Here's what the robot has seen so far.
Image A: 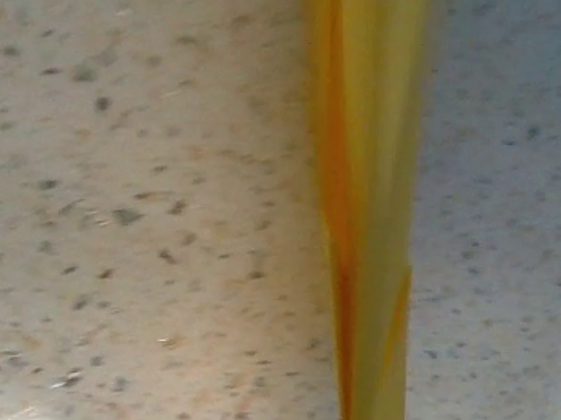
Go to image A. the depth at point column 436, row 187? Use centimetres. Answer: 15.5 centimeters.
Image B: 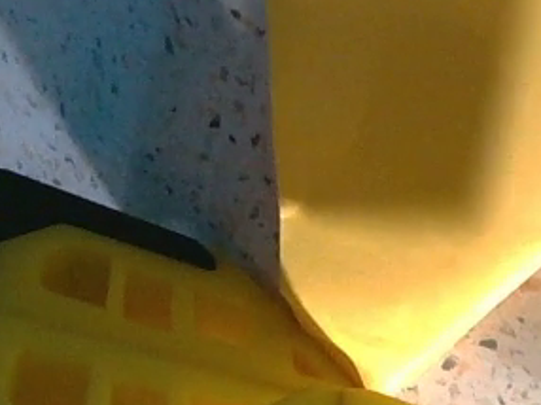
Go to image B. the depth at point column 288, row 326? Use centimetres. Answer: 12.0 centimeters.
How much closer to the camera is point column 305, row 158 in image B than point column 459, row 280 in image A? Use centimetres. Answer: 5.7 centimeters.
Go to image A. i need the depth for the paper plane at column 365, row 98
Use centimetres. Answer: 13.6 centimeters.
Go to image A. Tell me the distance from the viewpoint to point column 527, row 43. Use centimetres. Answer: 15.5 centimeters.
